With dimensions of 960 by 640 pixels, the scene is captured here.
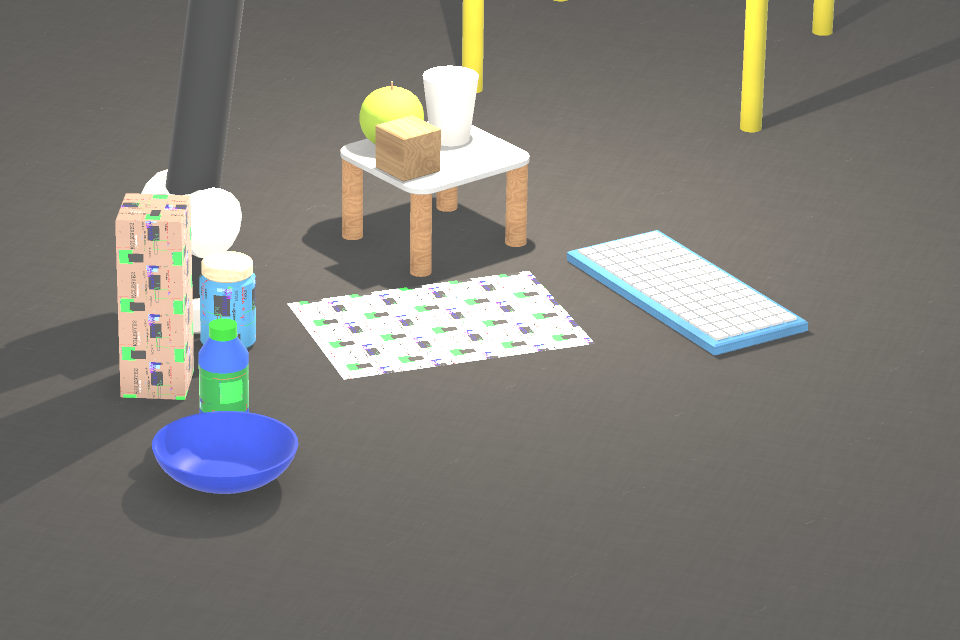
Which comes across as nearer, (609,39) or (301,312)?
(301,312)

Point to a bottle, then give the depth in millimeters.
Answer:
(223, 369), 3835 millimeters

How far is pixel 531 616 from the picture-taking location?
3.509 metres

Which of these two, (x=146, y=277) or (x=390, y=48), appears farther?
(x=390, y=48)

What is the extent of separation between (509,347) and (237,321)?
307 mm

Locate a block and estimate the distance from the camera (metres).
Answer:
(407, 148), 4.184 metres

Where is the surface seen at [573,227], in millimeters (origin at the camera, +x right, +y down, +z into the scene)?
(113, -112, 4369)

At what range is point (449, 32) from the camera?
16.313 ft

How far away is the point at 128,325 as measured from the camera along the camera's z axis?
3.892 m

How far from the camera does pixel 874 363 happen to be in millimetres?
4037

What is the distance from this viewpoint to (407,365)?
13.167 feet

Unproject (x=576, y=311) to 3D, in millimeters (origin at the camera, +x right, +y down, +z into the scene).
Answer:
(111, -10, 4150)

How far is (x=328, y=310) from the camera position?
4.142 metres

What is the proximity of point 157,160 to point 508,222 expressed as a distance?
50.5 cm

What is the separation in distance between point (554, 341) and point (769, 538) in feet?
1.654

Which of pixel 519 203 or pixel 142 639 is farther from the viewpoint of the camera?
pixel 519 203

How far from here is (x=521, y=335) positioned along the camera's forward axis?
4089mm

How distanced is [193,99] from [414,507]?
1.906ft

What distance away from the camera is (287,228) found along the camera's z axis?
4.353 m
